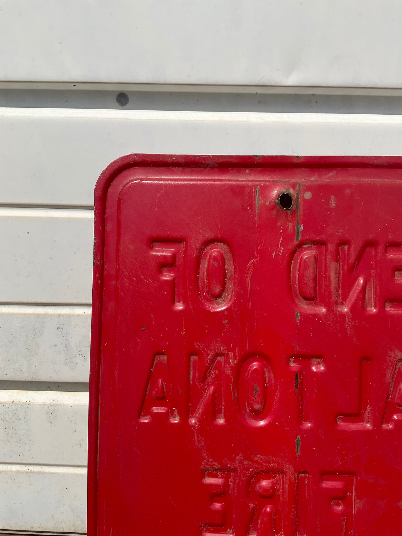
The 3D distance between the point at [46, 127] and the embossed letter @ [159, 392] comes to 287 mm.
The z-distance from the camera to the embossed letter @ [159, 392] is 340 mm.
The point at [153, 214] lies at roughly 343 mm from the camera.
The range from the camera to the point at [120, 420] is 340 mm.
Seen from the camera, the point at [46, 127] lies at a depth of 429 mm.
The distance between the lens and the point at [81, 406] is 442 mm.
